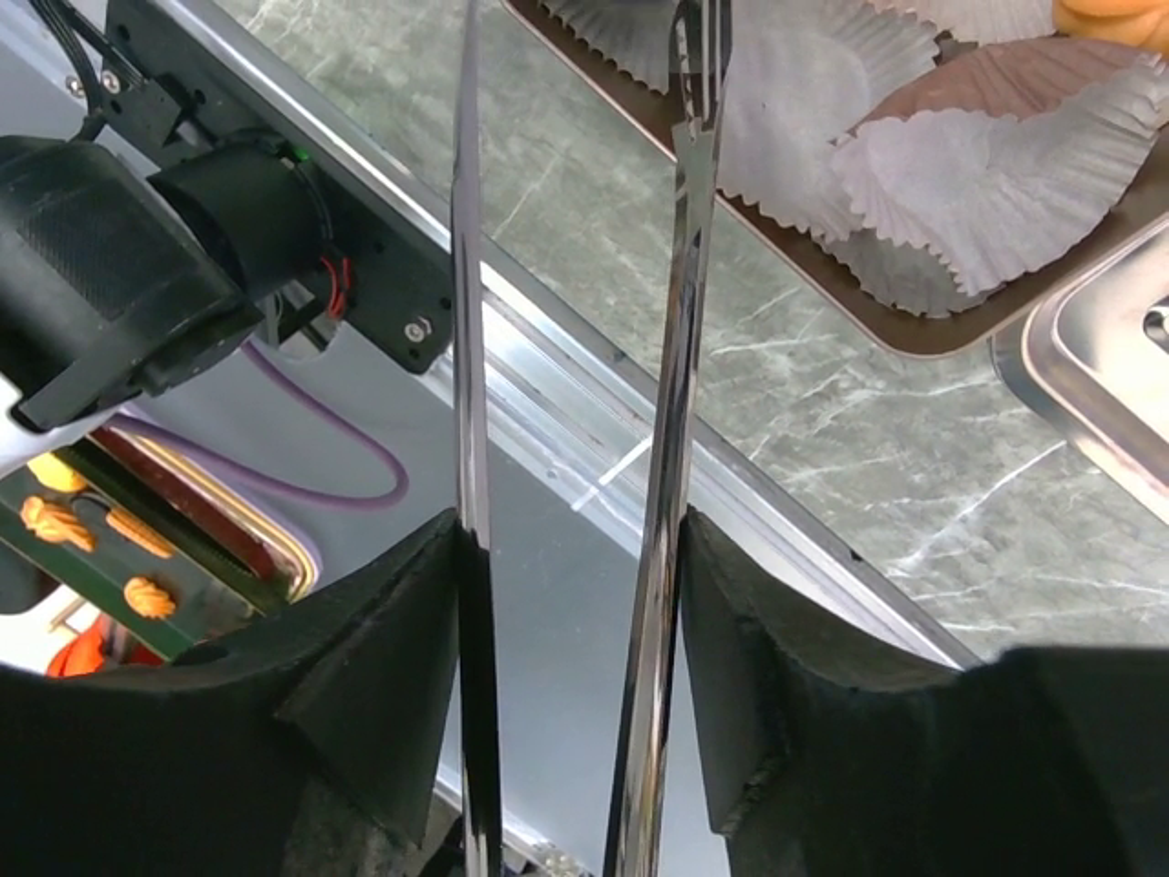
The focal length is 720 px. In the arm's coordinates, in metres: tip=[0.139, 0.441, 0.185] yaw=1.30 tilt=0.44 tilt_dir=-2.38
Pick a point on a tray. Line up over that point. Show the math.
Tray: at (916, 337)
Where the gripper would land: (754, 234)
Gap right in the image ≈ 0.062 m
Gap up in the image ≈ -0.008 m
Image right, in the arm's axes = (cos(yaw), sin(yaw)) = (cos(1.30), sin(1.30)) = (0.267, 0.964)
Image up, in the arm's axes = (-sin(yaw), cos(yaw)) = (-0.964, 0.267)
Move = gap right * image right + gap up * image up = 0.062 * (0.267, 0.964) + (-0.008) * (-0.964, 0.267) = (0.024, 0.058) m
New position = tip + move = (0.139, 0.441) + (0.024, 0.058) = (0.163, 0.499) m
Length of the move = sqrt(0.024^2 + 0.058^2) = 0.063 m
Lined up to begin with (within 0.02 m)? 0.063 >= 0.02, so no
